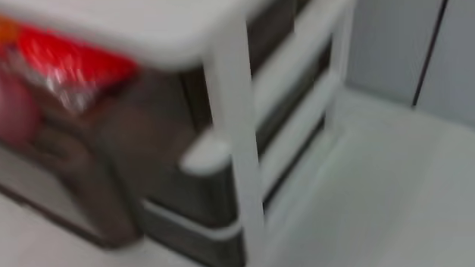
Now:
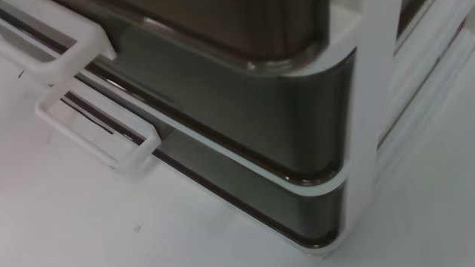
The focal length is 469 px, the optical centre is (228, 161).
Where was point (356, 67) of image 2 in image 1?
[234, 165]
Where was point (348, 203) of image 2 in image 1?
[247, 243]
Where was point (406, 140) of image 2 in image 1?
[289, 203]
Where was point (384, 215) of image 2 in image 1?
[276, 254]
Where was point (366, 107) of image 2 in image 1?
[246, 183]
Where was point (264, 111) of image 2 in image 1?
[189, 187]
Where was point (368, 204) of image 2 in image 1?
[265, 247]
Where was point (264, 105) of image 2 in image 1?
[189, 183]
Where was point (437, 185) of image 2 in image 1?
[310, 232]
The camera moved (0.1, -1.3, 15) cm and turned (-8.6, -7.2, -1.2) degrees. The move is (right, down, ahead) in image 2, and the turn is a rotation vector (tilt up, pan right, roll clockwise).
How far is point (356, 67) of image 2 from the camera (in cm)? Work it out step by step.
In image 1: (234, 165)
Lens distortion: small
Corrected for the turn = (234, 165) rotated by (8.6, 7.2, 1.2) degrees = (294, 95)
Parallax in x = 294 - 356 = -62 px
Pixels from centre = 294 - 228 = 66 px
Depth = (focal length * move right - pixels from centre * move ahead) / parallax = (469 * 0.1 - 66 * 15) / (-62) = (46.9 - 990) / (-62) = -943.1 / (-62) = 15.2 cm
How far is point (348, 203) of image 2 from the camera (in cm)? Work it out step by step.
In image 1: (247, 243)
Lens distortion: small
Corrected for the turn = (247, 243) rotated by (8.6, 7.2, 1.2) degrees = (305, 173)
Parallax in x = 305 - 348 = -43 px
Pixels from centre = 305 - 228 = 77 px
Depth = (focal length * move right - pixels from centre * move ahead) / parallax = (469 * 0.1 - 77 * 15) / (-43) = (46.9 - 1155) / (-43) = -1108.1 / (-43) = 25.8 cm
